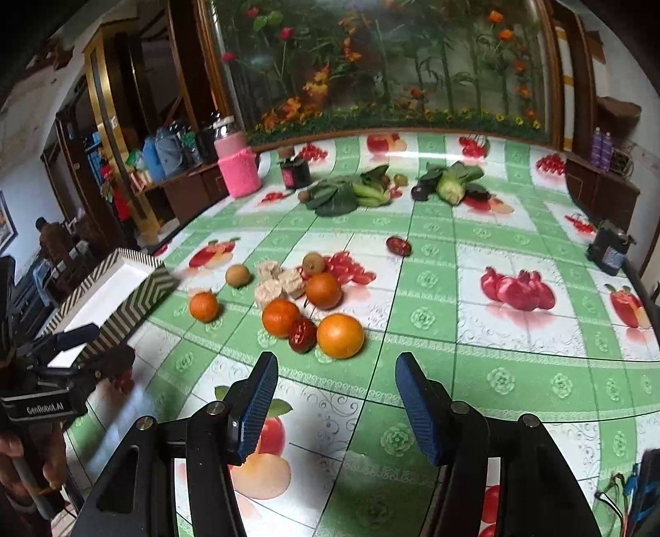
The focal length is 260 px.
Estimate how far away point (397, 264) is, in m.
0.259
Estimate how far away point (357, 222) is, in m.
0.337
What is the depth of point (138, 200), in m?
1.614
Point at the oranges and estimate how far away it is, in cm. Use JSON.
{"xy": [340, 335], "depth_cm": 17.5}
